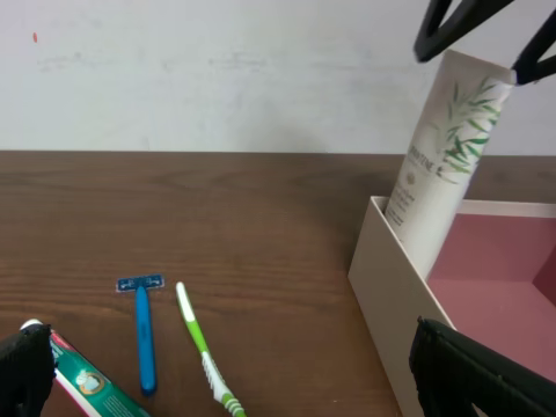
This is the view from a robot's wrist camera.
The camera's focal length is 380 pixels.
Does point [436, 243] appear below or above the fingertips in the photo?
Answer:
above
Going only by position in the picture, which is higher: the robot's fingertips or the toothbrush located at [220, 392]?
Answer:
the robot's fingertips
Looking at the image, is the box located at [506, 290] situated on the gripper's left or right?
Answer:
right
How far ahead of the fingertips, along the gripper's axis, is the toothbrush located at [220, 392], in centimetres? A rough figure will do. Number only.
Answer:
10
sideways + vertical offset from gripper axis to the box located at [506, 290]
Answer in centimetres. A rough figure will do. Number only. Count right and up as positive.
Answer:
(27, -16)
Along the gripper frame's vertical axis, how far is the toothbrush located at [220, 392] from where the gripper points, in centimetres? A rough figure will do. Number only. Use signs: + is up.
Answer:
-15
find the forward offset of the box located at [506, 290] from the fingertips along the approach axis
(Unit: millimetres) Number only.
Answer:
220
